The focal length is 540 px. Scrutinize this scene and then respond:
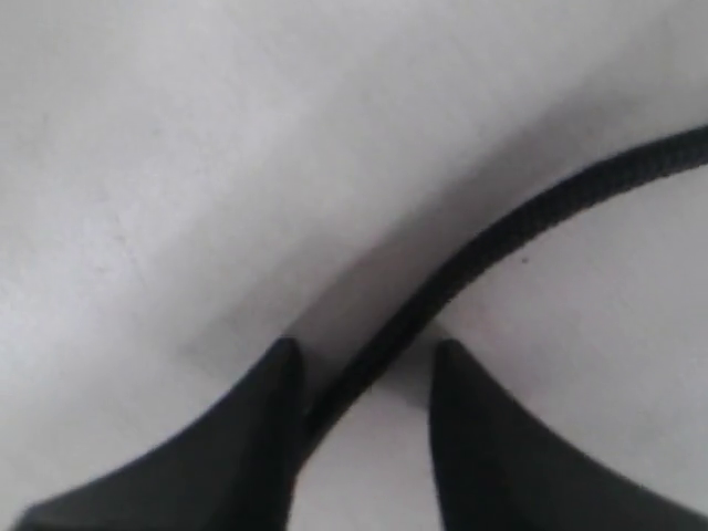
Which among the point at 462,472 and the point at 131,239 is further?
the point at 131,239

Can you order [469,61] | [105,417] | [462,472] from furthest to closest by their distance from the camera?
[105,417]
[469,61]
[462,472]

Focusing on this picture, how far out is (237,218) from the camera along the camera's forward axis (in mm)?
113

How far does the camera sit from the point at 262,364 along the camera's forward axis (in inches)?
3.98

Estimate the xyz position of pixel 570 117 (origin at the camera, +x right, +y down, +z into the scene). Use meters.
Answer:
(0.041, -0.024, 0.104)

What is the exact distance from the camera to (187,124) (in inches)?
4.22

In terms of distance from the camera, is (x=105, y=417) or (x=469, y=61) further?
(x=105, y=417)

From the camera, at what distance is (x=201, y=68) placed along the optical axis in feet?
0.341

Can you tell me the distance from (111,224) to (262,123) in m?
0.039

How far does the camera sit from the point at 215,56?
0.339 feet

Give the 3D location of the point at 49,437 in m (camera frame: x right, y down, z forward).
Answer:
(-0.073, 0.047, 0.133)

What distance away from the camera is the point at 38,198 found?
4.47 inches

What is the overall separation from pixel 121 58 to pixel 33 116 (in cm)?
2.2

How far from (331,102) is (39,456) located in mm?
112

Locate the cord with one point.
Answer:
[531,218]

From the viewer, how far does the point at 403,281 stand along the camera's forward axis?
4.54 inches

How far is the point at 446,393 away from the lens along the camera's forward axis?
0.096 m

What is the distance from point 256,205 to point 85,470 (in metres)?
0.082
